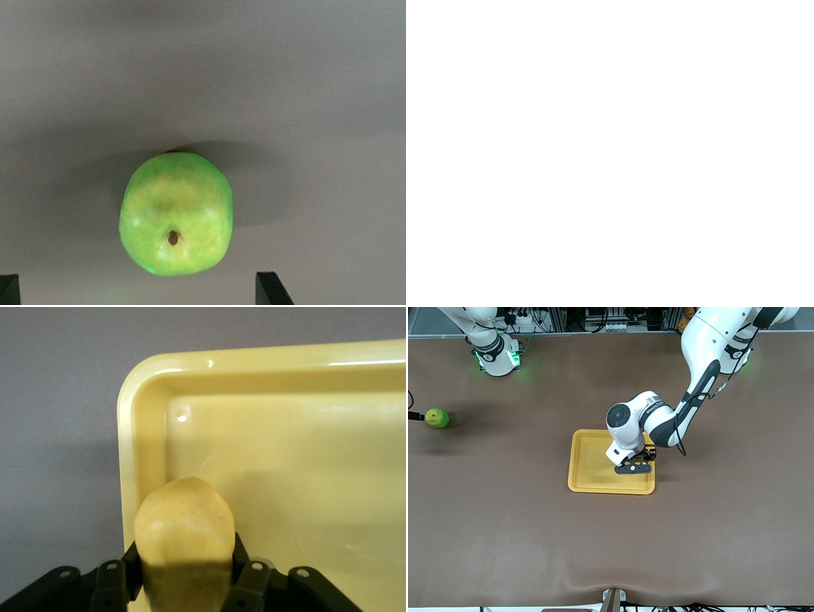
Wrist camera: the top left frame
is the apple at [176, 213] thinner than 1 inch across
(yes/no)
no
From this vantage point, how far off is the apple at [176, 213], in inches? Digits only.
9.9
